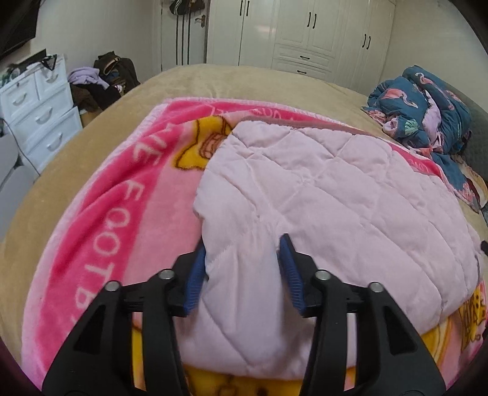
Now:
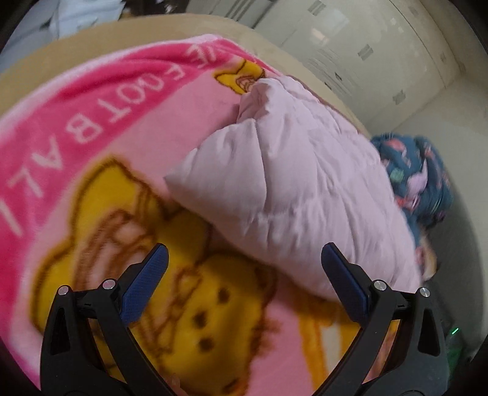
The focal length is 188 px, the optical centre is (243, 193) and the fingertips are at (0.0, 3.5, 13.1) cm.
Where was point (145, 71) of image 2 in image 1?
[108, 207]
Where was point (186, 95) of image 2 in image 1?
[155, 213]
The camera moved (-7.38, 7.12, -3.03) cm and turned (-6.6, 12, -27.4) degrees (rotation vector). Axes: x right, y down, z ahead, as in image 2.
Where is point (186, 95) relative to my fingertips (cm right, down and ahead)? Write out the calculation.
Same point in image 1: (155, 213)
Lens distortion: large, but it mostly cancels out here
With the camera's turn undone = (155, 213) rotated by (6.6, -12, 27.4) degrees = (108, 134)
Disparity in x = 108 - 186 = -78 px
Pixels from centre = 108 - 243 = -135 px
Depth = (focal length × move right - pixels from centre × move ahead) / disparity = (188 × (-7.38) - (-135) × (-3.03)) / (-78) = (-1387.44 - 409.05) / (-78) = -1796.49 / (-78) = 23.0 cm
Right of the camera ≈ -8.1 cm
Down from the camera ≈ -13.8 cm
Offset = (right, down, depth) - fingertips = (-8.1, -13.8, 23.0) - (0.0, 3.5, 13.1) = (-8.1, -17.3, 9.9) cm
Between the fingers? no
